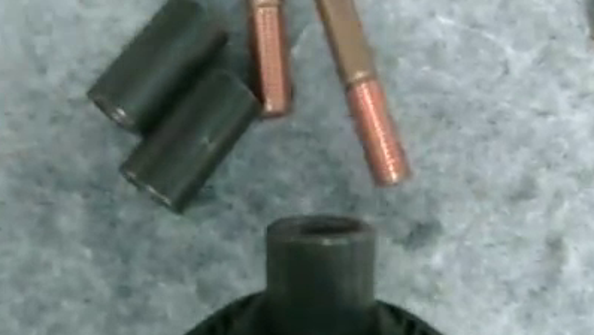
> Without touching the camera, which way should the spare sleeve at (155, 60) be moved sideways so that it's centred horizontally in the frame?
right
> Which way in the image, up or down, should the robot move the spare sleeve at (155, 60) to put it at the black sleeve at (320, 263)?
down
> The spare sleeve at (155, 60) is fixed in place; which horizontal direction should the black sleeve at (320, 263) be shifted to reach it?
left
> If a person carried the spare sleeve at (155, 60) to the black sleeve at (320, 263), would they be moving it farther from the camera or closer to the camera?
closer
